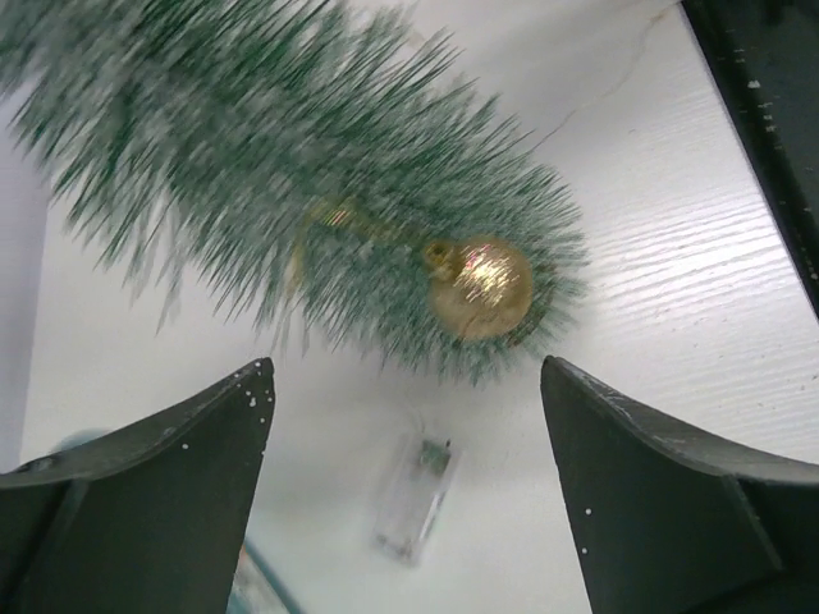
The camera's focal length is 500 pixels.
Prompt: Which way, right or left, would the tree travel in the picture if someone kicked it straight at the gold glitter bauble?
Response: right

Prompt: Facing the camera, which way do I nudge the gold glitter bauble so it gets nearer the tree, my left or right?
Response: right

